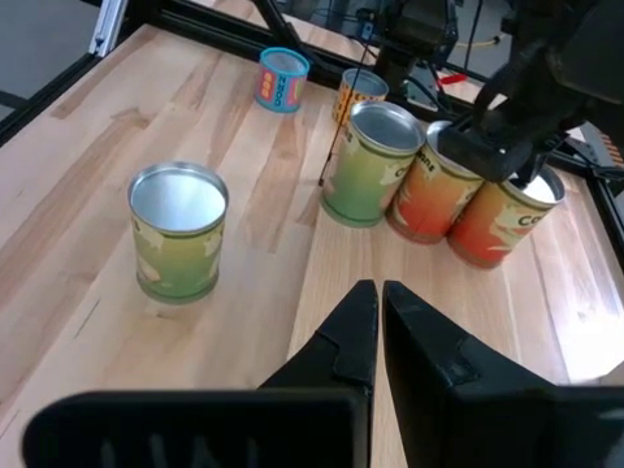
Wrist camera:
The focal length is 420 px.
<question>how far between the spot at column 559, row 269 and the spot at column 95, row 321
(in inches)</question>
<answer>Close to 19.7 inches.</answer>
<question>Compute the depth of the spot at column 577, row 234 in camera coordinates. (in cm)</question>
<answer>The camera is 55.7 centimetres from the spot at column 577, row 234.</answer>
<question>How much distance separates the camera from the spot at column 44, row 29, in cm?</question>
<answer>Somewhere near 202.2 centimetres.</answer>
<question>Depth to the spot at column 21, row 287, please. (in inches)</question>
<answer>About 13.3 inches.</answer>
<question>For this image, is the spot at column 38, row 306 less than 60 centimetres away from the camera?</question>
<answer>Yep</answer>
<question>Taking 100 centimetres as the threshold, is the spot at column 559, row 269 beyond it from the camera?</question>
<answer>Nope</answer>
